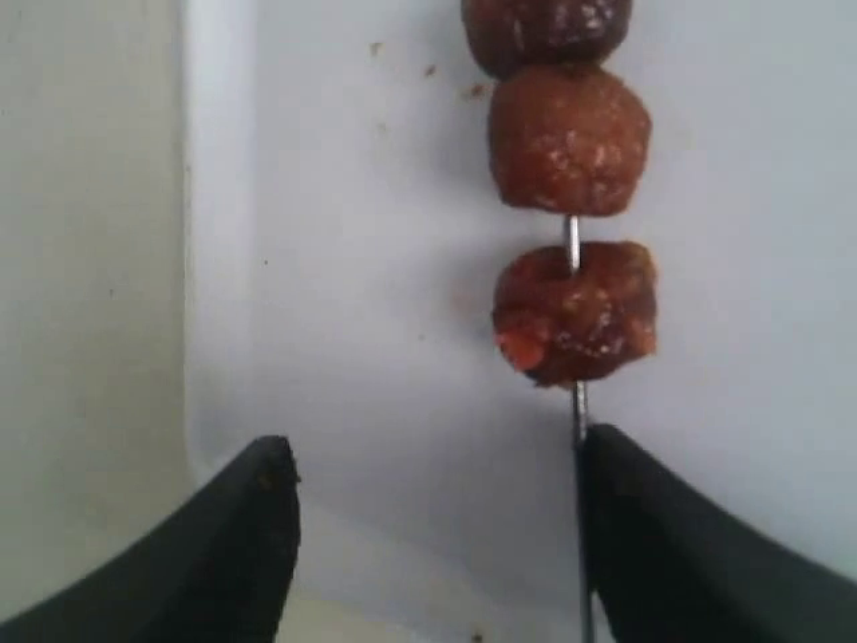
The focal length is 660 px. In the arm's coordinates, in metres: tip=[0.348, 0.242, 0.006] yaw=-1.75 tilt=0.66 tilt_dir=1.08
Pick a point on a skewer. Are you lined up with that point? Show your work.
Skewer: at (572, 264)
Where the gripper would land, going straight down: (495, 444)
Gap right in the picture ≈ 0.021 m
Gap up in the picture ≈ 0.041 m
Picture right, in the arm's axes = (cos(yaw), sin(yaw)) = (cos(-1.75), sin(-1.75)) = (-0.178, -0.984)
Picture up, in the arm's axes = (-sin(yaw), cos(yaw)) = (0.984, -0.178)
Move = gap right * picture right + gap up * picture up = 0.021 * (-0.178, -0.984) + 0.041 * (0.984, -0.178) = (0.037, -0.028) m
Goal = tip + move = (0.348, 0.242) + (0.037, -0.028) = (0.385, 0.214) m
Distance to move = sqrt(0.037^2 + (-0.028)^2) = 0.046 m
Lined up (within 0.02 m)? 0.046 >= 0.02, so no
